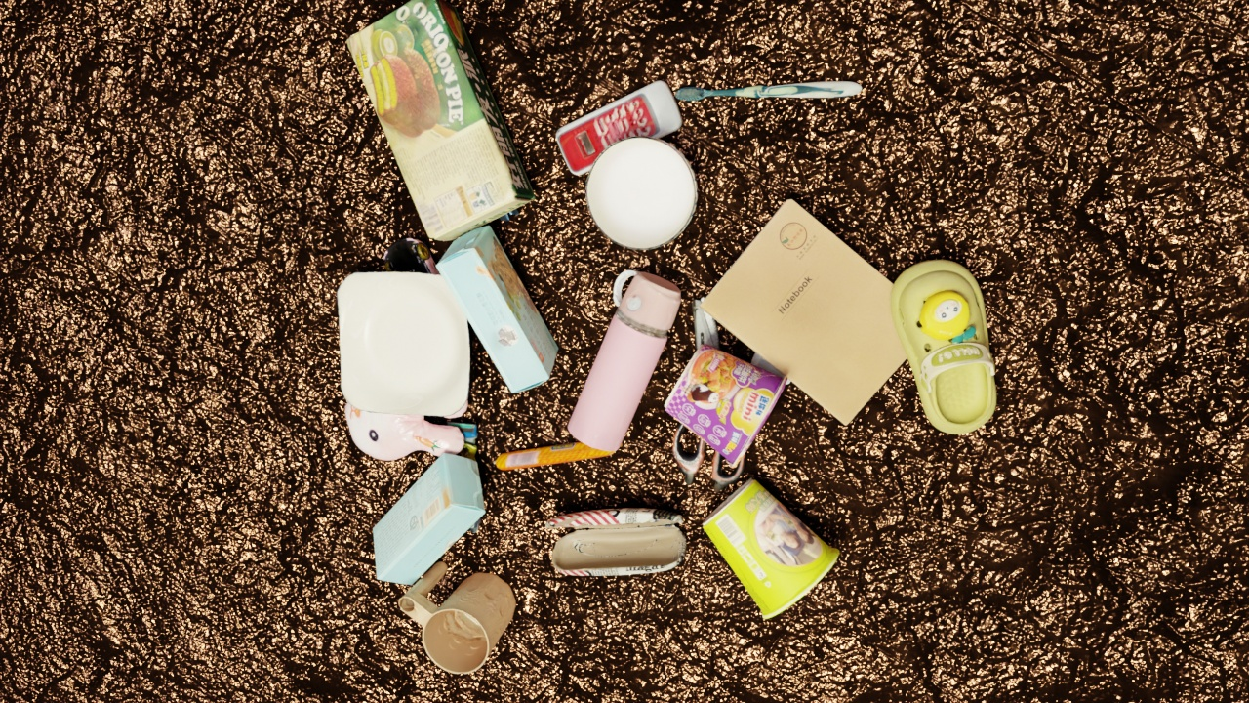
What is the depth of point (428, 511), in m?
1.047
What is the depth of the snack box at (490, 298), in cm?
98.9
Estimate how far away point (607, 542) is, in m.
1.009
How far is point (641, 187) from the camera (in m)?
0.918
